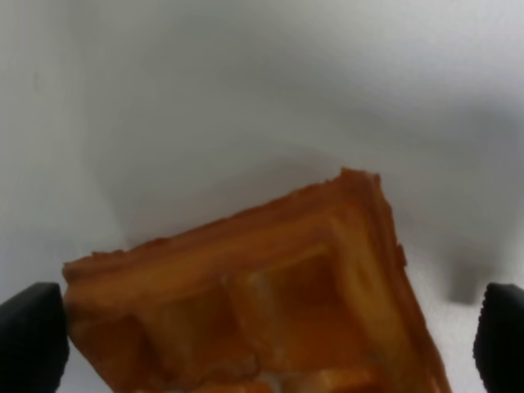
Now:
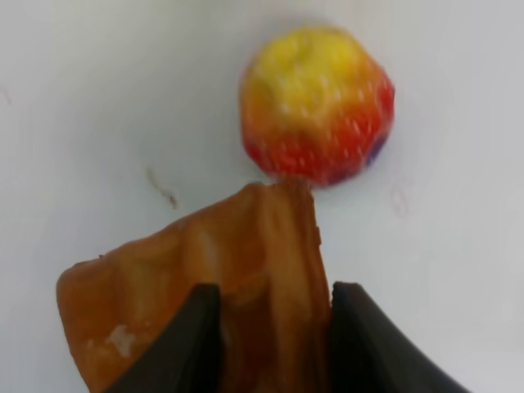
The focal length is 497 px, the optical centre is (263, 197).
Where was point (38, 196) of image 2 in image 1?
out of view
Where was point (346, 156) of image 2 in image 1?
out of view
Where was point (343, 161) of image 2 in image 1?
out of view
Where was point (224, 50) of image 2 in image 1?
out of view
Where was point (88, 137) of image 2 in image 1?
out of view
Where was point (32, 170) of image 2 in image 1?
out of view
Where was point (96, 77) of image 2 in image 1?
out of view
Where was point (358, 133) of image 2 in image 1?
out of view
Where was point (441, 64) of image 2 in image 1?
out of view
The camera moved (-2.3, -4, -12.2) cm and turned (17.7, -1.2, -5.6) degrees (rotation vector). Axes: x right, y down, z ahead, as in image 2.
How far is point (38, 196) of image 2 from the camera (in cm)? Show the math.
In image 1: out of view, so can't triangulate
Depth by eye ≈ 25.3 cm
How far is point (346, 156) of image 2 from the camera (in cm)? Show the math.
In image 1: out of view, so can't triangulate
Depth by eye ≈ 17.4 cm
